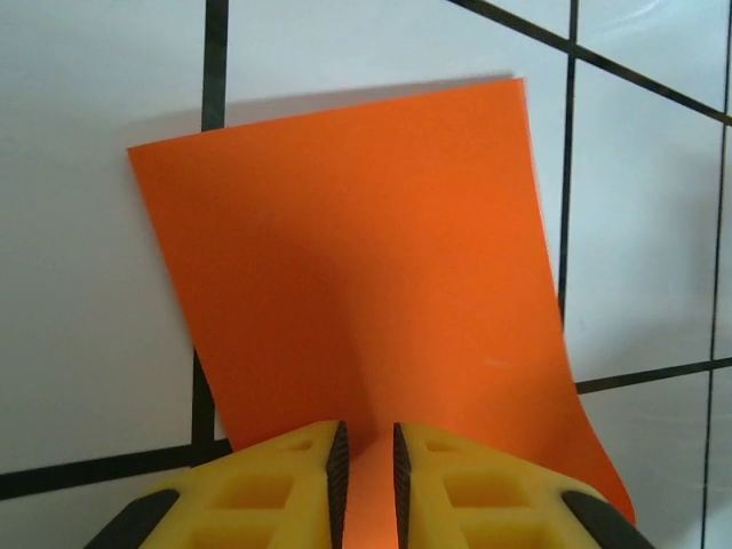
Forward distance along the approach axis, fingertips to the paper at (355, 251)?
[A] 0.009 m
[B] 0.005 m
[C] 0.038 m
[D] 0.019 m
[D]
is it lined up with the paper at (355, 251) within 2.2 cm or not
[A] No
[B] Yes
[A]
